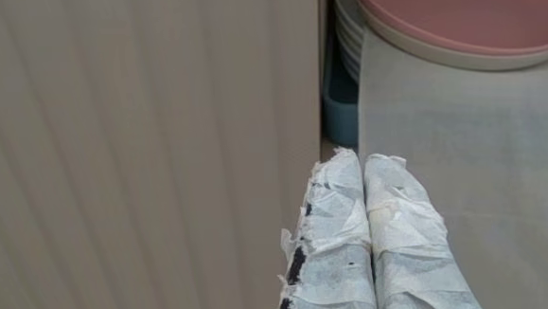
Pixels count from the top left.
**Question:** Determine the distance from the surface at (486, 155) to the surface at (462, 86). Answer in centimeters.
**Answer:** about 5.5 centimeters

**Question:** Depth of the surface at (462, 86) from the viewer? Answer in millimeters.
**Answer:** about 466 millimeters

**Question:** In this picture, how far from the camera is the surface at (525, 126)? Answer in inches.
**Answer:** about 18.0 inches

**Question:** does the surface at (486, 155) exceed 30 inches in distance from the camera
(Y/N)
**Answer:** N

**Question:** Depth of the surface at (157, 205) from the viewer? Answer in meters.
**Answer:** about 0.507 meters

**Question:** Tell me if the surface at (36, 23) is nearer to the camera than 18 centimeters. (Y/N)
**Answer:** N

